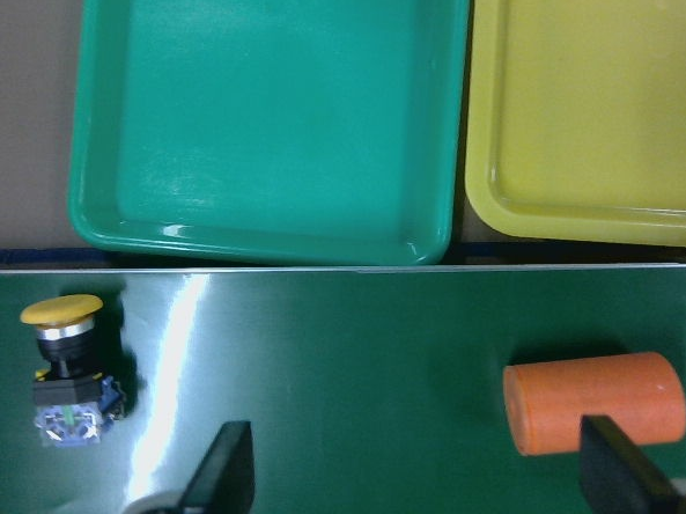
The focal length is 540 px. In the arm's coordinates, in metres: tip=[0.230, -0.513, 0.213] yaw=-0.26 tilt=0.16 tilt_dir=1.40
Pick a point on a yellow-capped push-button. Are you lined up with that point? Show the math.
Yellow-capped push-button: pixel (65, 310)
Where the gripper would land: (398, 351)
Offset right in the picture ~ -0.170 m
Offset up in the picture ~ 0.028 m
Picture right, in the arm's axes = (cos(yaw), sin(yaw)) = (cos(-0.26), sin(-0.26)) = (0.966, -0.257)
Picture up, in the arm's axes = (-sin(yaw), cos(yaw)) = (0.257, 0.966)
Move = offset right * picture right + offset up * picture up = -0.170 * (0.966, -0.257) + 0.028 * (0.257, 0.966) = (-0.157, 0.071) m
Target = tip + move = (0.230, -0.513) + (-0.157, 0.071) = (0.073, -0.442) m
Distance to move = sqrt((-0.157)**2 + 0.071**2) = 0.172 m
Lined up (within 0.02 m)? 0.172 >= 0.02, so no
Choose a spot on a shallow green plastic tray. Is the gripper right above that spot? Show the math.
Shallow green plastic tray: pixel (268, 111)
Where the gripper would land: (398, 351)
Offset right in the picture ~ -0.084 m
Offset up in the picture ~ 0.156 m
Picture right, in the arm's axes = (cos(yaw), sin(yaw)) = (cos(-0.26), sin(-0.26)) = (0.966, -0.257)
Picture up, in the arm's axes = (-sin(yaw), cos(yaw)) = (0.257, 0.966)
Move = offset right * picture right + offset up * picture up = -0.084 * (0.966, -0.257) + 0.156 * (0.257, 0.966) = (-0.041, 0.172) m
Target = tip + move = (0.230, -0.513) + (-0.041, 0.172) = (0.189, -0.341) m
Distance to move = sqrt((-0.041)**2 + 0.172**2) = 0.177 m
Lined up (within 0.02 m)? 0.177 >= 0.02, so no
